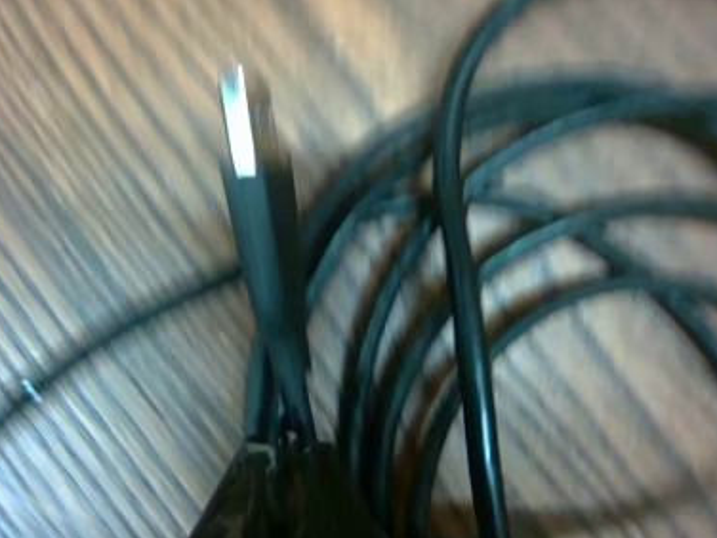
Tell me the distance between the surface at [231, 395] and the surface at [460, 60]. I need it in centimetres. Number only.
7.9
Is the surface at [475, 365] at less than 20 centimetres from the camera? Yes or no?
Yes.
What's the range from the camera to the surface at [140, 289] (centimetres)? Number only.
11.5
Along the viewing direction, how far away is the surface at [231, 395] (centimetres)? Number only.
11.6
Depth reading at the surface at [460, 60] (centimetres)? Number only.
12.2
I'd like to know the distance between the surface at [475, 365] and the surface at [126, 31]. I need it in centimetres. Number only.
9.2
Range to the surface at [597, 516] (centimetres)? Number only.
12.4
